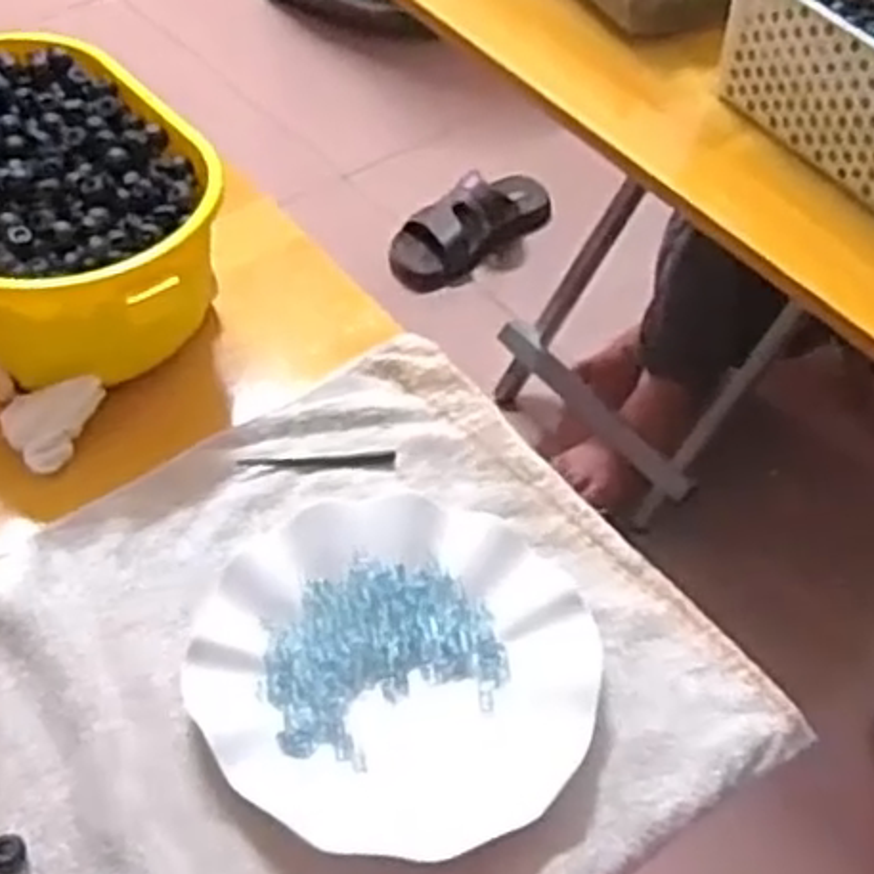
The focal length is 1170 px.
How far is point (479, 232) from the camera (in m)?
1.477
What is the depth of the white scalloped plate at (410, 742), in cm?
54.6
